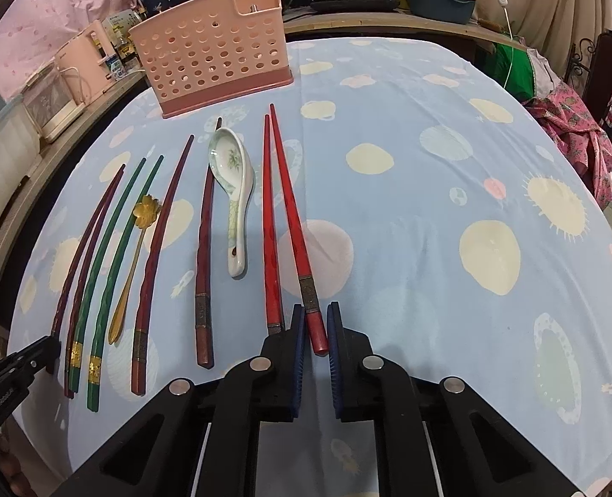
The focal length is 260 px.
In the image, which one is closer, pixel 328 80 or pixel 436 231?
pixel 436 231

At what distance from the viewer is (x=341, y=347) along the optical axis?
0.083m

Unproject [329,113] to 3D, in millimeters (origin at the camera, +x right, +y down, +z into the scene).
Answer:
(21, -127, 222)

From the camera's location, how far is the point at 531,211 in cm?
13.4

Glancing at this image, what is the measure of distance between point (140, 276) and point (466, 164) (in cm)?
25.2

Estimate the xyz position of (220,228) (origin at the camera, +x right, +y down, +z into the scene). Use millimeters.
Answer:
(-57, -13, 167)

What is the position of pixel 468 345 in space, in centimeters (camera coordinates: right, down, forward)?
(7.9, 4.8, 10.4)

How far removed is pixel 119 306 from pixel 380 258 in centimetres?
17.3

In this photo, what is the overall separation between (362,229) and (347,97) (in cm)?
17.0

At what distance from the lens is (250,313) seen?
0.133m

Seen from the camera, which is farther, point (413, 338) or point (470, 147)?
point (470, 147)

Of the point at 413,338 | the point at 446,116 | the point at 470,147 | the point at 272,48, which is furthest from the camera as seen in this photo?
the point at 272,48

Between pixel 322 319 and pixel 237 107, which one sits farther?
pixel 237 107

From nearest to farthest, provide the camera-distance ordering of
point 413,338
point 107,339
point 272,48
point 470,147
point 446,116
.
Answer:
1. point 413,338
2. point 107,339
3. point 470,147
4. point 446,116
5. point 272,48

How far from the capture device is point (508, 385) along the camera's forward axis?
88 mm

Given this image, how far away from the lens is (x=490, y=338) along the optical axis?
0.103 m

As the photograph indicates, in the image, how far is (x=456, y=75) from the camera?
26.0 centimetres

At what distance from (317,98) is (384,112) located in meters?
0.076

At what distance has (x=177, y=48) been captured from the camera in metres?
0.217

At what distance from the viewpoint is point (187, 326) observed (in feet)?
0.437

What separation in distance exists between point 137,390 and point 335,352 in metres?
0.121

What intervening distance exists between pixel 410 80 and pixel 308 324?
29.9cm

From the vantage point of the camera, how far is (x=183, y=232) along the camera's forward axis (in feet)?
0.561
